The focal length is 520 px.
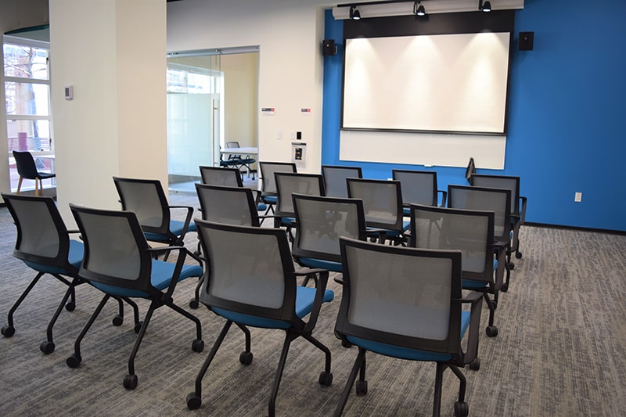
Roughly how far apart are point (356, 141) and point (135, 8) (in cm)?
438

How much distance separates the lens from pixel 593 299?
441 cm

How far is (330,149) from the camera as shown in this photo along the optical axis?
29.5 feet

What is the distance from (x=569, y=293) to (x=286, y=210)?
2.60 m

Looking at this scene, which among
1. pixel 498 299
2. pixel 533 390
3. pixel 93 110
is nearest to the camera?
pixel 533 390

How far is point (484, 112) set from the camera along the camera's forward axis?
7723 millimetres

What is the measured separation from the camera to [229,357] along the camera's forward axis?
312 centimetres

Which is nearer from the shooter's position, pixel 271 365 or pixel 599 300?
pixel 271 365

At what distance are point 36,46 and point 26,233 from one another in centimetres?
692

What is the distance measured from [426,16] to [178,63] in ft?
15.5

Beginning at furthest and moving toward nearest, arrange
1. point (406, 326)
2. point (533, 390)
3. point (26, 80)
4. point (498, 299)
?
point (26, 80), point (498, 299), point (533, 390), point (406, 326)

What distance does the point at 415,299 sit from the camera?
7.02 feet

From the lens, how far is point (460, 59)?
25.4 ft

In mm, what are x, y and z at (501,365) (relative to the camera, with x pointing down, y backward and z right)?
(942, -3127, 1127)

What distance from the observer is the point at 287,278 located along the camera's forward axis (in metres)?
2.41

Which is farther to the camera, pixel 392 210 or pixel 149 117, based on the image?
pixel 149 117

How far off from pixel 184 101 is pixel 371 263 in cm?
843

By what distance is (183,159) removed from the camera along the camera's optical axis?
10.2 metres

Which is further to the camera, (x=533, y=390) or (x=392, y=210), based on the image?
(x=392, y=210)

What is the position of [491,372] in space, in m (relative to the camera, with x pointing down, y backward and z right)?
(0.95, -3.03, 1.03)

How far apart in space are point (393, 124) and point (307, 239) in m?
5.17

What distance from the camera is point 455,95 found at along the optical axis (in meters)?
7.86

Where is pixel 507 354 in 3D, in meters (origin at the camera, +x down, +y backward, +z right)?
(0.92, -3.28, 1.22)
